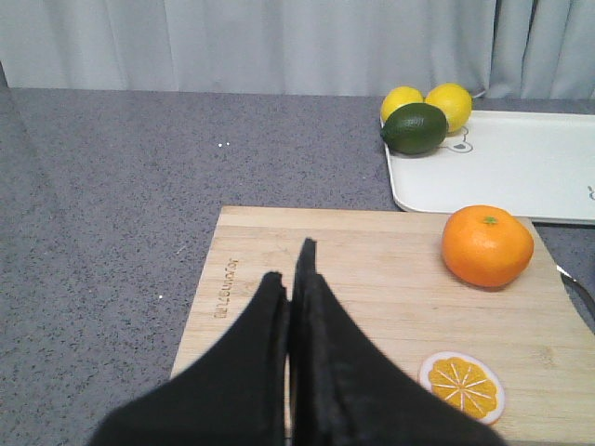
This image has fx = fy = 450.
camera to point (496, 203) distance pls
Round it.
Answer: 21 inches
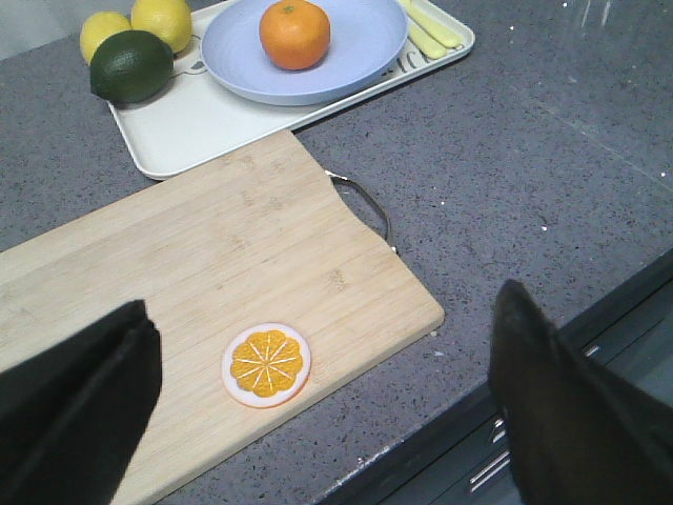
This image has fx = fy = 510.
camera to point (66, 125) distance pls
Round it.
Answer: 21 inches
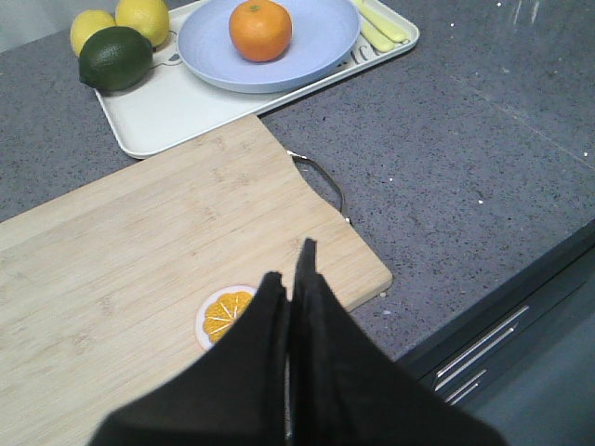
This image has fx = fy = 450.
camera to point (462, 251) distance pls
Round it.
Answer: 15 inches
